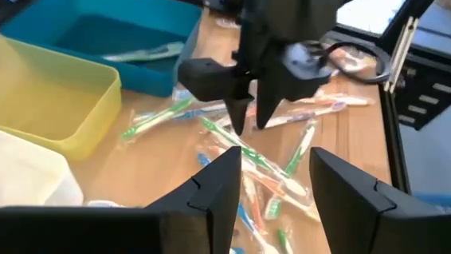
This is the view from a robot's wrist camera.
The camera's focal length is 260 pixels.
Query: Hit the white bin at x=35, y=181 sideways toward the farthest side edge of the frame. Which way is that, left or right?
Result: Right.
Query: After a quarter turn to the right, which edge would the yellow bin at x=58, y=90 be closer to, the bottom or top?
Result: Top.
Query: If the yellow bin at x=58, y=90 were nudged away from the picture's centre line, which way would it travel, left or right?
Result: Left.
